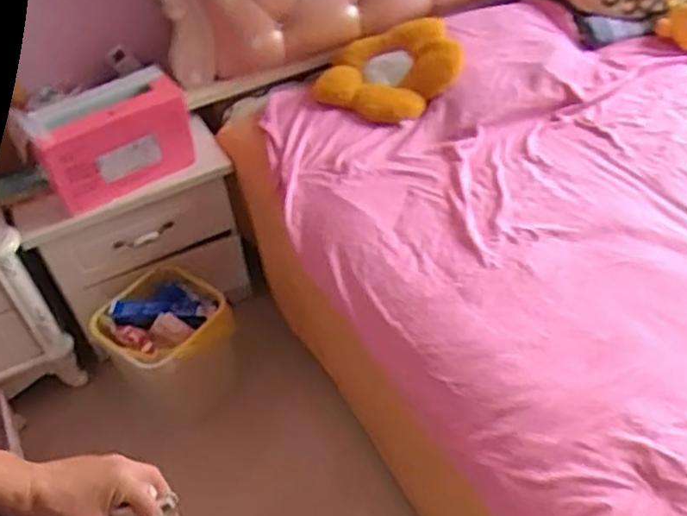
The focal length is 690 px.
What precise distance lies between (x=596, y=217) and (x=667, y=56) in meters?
0.630

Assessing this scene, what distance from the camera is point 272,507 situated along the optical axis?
5.543 ft

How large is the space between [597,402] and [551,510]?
0.593 ft

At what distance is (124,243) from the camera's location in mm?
1575

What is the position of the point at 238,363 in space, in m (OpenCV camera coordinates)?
(-0.272, 0.274, 1.783)

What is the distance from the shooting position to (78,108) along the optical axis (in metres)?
1.367

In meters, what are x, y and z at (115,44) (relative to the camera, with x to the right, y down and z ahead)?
(-0.540, -0.505, 1.627)

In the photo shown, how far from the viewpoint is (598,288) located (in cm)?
117.4

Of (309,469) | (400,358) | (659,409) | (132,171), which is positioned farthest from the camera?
(309,469)

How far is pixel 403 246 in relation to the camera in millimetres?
1293

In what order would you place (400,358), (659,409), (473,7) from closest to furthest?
(659,409) → (400,358) → (473,7)

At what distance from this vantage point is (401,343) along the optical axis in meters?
1.175

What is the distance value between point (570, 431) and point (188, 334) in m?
0.873

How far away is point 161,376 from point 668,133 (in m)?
1.349

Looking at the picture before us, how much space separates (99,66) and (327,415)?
39.58 inches

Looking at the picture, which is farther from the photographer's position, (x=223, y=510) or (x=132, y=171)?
(x=223, y=510)

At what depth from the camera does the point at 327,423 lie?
65.50 inches

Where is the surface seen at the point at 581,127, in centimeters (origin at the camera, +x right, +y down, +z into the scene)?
(52.7, -28.9, 152.5)

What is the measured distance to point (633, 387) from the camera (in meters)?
1.033

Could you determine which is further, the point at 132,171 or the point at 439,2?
the point at 439,2

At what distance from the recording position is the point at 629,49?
1.699m

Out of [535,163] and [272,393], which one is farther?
[272,393]

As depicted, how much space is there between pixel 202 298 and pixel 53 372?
47.1 centimetres
